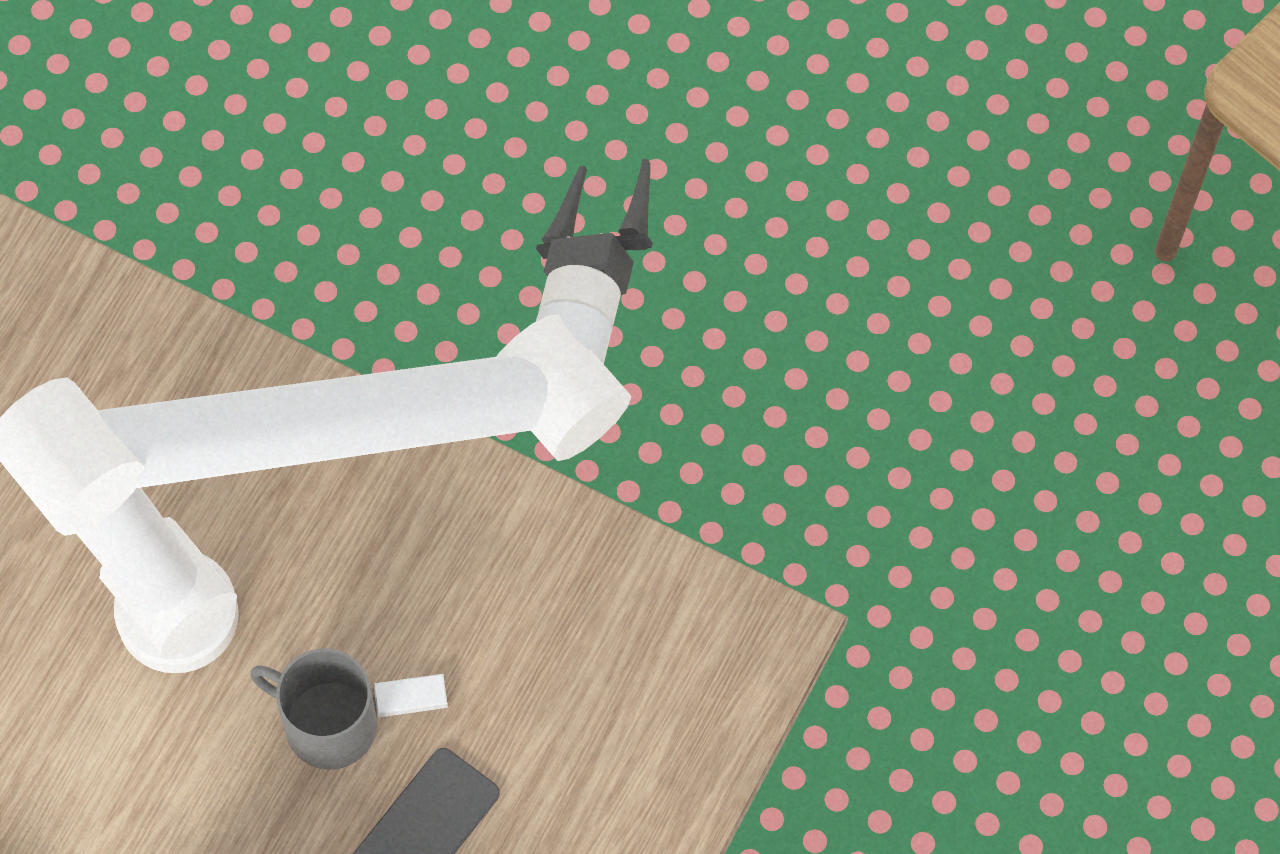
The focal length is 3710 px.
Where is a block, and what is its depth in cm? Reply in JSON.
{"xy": [410, 695], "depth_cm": 355.1}
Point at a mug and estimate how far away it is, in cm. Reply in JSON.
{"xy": [323, 707], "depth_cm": 355.7}
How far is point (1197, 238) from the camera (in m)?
4.717
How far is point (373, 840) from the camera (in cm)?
350.7
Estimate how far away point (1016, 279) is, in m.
4.694
